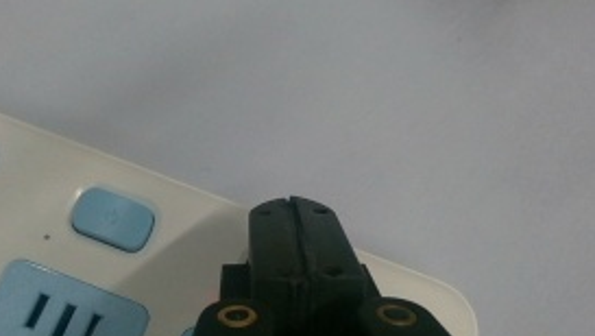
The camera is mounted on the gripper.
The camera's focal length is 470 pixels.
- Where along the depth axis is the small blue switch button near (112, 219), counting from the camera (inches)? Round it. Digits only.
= 4
